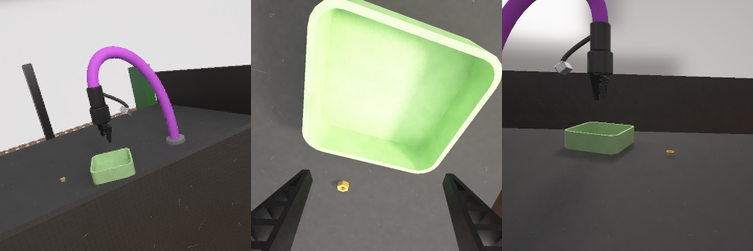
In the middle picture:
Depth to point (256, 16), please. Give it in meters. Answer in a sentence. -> The estimated depth of point (256, 16) from the camera is 0.192 m.
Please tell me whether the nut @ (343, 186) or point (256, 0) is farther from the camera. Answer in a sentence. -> Between point (256, 0) and the nut @ (343, 186), the one that lies farther from the camera is the nut @ (343, 186).
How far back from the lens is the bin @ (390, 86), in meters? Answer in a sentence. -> Seen from the camera, the bin @ (390, 86) lies at a depth of 0.224 m.
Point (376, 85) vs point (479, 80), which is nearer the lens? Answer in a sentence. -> For point (376, 85) versus point (479, 80), closer to the camera is point (479, 80).
